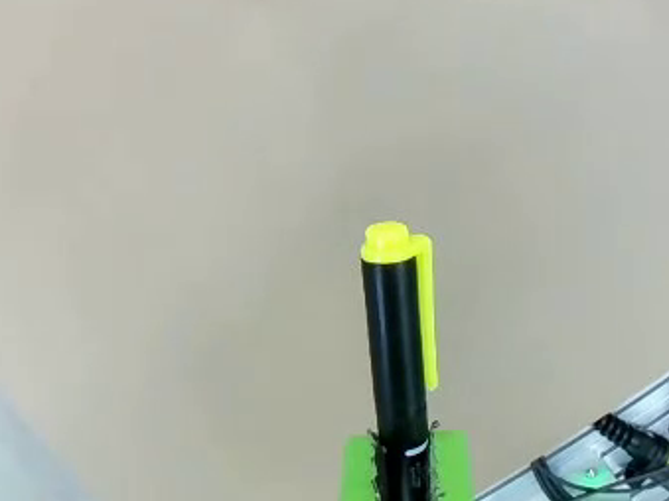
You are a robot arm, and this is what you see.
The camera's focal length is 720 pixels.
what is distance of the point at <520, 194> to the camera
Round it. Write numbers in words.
Forty centimetres.

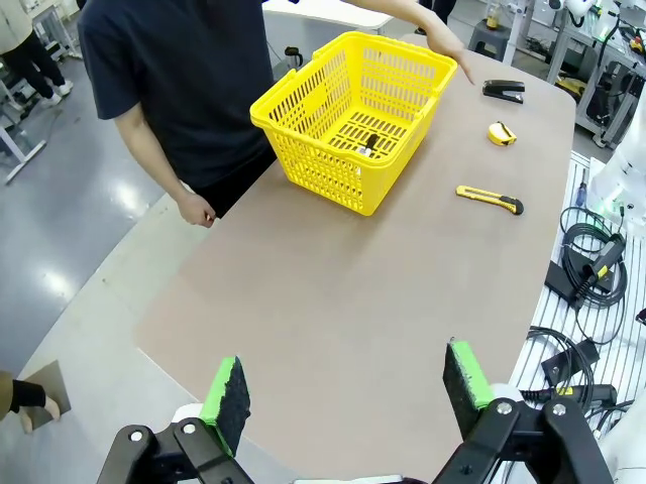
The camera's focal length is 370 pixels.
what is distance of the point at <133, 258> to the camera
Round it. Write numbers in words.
One hundred seventy centimetres.

